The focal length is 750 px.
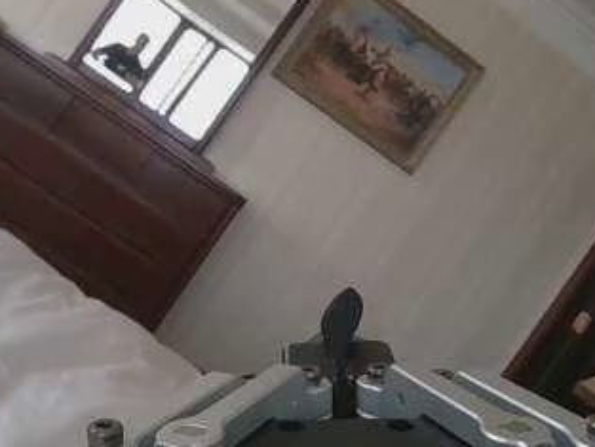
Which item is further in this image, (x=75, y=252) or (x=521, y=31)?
(x=521, y=31)

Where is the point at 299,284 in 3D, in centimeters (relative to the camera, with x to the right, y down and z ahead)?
(0.8, 27.7, 347.7)

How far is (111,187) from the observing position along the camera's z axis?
2.83m

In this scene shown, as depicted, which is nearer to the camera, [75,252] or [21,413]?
[21,413]

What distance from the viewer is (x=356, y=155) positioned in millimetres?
3437

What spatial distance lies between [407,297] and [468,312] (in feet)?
1.03

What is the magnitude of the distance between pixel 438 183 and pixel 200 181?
3.954 ft

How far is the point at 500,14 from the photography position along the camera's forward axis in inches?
135.72

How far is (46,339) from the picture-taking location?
1076mm

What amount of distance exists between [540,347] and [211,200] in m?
1.75

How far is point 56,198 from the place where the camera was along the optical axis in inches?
110.48

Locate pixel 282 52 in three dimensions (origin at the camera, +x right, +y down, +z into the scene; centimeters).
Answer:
(-6.8, -76.4, 331.6)

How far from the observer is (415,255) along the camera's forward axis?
11.620 feet

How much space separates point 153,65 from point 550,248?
2.06 metres

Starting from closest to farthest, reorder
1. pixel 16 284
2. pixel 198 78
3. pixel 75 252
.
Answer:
pixel 16 284 → pixel 75 252 → pixel 198 78

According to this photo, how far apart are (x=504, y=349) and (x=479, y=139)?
40.19 inches

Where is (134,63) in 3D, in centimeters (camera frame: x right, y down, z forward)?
(-70.7, -69.2, 320.9)

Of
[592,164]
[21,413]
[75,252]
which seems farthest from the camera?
[592,164]

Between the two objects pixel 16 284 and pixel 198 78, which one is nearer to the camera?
pixel 16 284

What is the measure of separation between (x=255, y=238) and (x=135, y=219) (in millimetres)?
704

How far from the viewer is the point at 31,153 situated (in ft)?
9.10

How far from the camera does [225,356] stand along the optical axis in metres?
3.47

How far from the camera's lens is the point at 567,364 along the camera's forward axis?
11.655 ft
